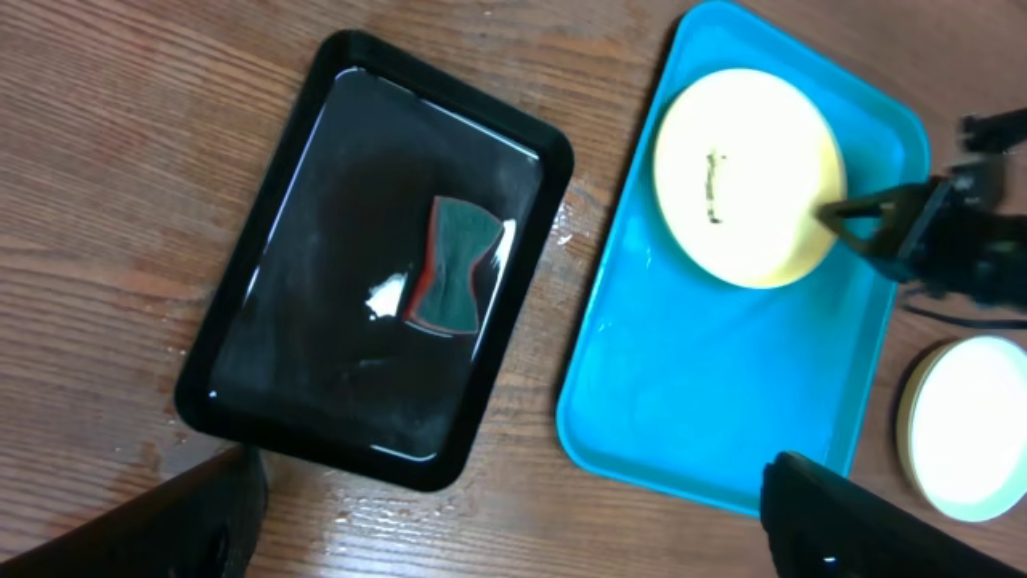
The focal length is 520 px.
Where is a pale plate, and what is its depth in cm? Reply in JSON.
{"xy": [963, 426], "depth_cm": 53.9}
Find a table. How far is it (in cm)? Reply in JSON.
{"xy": [129, 145], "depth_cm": 32.9}
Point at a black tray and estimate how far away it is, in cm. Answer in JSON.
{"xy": [275, 288], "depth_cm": 35.3}
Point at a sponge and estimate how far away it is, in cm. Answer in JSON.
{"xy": [450, 265], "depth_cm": 38.5}
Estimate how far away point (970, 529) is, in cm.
54.8
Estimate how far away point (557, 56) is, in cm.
41.3
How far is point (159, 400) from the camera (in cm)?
33.4
